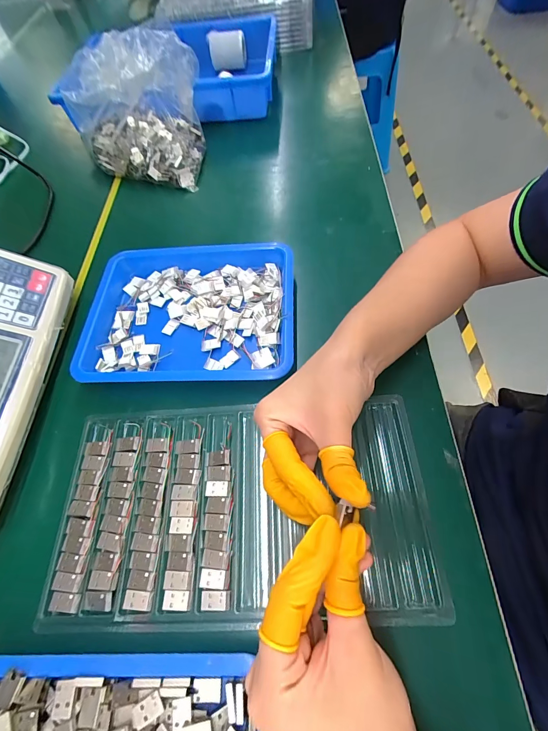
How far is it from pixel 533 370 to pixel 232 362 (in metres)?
1.122

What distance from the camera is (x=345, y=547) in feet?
0.551

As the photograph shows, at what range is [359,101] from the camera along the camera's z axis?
0.565 metres

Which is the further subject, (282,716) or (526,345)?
(526,345)

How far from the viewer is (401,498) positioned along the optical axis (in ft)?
0.857

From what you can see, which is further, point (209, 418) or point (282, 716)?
point (209, 418)

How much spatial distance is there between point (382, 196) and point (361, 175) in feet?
0.178

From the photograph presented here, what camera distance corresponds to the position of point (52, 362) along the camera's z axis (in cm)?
33.5

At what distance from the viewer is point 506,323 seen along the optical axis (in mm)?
1046

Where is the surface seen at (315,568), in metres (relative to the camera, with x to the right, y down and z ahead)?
(0.020, 0.097, 0.158)

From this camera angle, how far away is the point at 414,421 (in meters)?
0.288

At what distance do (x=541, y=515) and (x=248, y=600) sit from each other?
28.8 centimetres

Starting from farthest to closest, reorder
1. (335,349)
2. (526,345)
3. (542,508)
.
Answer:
1. (526,345)
2. (542,508)
3. (335,349)

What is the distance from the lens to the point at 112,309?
0.374 m

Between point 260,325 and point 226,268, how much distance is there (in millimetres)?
95

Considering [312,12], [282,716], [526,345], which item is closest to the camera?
[282,716]

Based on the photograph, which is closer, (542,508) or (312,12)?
(542,508)

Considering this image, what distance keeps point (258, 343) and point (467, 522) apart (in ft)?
0.761

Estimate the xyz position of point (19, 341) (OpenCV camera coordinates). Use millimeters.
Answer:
(-247, -23, 322)

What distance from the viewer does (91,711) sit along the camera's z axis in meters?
0.202

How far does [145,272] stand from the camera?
0.404 m

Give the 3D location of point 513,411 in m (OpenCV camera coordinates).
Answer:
(0.318, 0.061, 0.440)

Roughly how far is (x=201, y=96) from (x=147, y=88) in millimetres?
89
